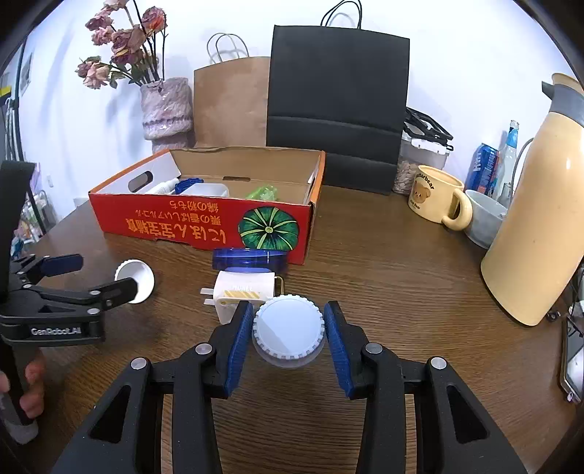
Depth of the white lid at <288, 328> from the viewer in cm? Roughly 10.7 cm.
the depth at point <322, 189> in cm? Point <322, 189> sits about 40.1 cm away.
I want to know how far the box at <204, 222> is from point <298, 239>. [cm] approx 9.6 cm
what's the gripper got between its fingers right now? it looks like a round white object is between the tips of the two dark fingers.
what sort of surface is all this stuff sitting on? a dark brown wood-look tabletop
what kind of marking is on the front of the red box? there's a round green design with dark lines spreading out from the middle, like a slice or a leaf.
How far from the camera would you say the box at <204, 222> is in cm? About 21.5 cm from the camera.
